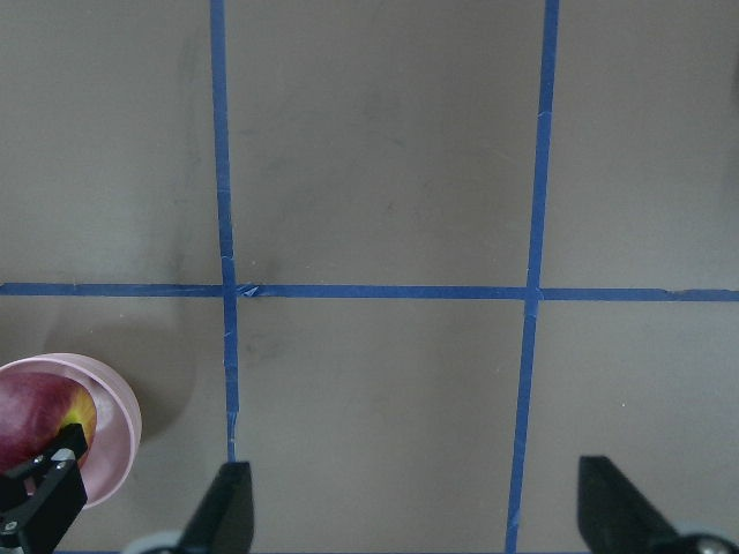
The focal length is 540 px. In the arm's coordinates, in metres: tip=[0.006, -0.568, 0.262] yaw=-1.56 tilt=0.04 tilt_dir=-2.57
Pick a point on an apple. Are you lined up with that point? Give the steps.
Apple: at (39, 403)
Where the gripper would land: (382, 306)
Error right in the picture ≈ -0.225 m
Error up in the picture ≈ -0.044 m
Picture right, in the arm's axes = (cos(yaw), sin(yaw)) = (cos(-1.56), sin(-1.56)) = (0.011, -1.000)
Picture up, in the arm's axes = (-sin(yaw), cos(yaw)) = (1.000, 0.011)
Move = error right * picture right + error up * picture up = -0.225 * (0.011, -1.000) + (-0.044) * (1.000, 0.011) = (-0.046, 0.225) m
Target = tip + move = (0.006, -0.568) + (-0.046, 0.225) = (-0.040, -0.343) m
Length of the move = sqrt((-0.046)^2 + 0.225^2) = 0.230 m
Lined up (within 0.02 m)? 0.230 >= 0.02, so no
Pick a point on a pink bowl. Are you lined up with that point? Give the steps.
Pink bowl: at (109, 462)
Where the gripper would land: (382, 306)
Error right in the picture ≈ -0.211 m
Error up in the picture ≈ -0.111 m
Picture right, in the arm's axes = (cos(yaw), sin(yaw)) = (cos(-1.56), sin(-1.56)) = (0.011, -1.000)
Picture up, in the arm's axes = (-sin(yaw), cos(yaw)) = (1.000, 0.011)
Move = error right * picture right + error up * picture up = -0.211 * (0.011, -1.000) + (-0.111) * (1.000, 0.011) = (-0.113, 0.210) m
Target = tip + move = (0.006, -0.568) + (-0.113, 0.210) = (-0.107, -0.358) m
Length of the move = sqrt((-0.113)^2 + 0.210^2) = 0.238 m
Lined up (within 0.02 m)? 0.238 >= 0.02, so no
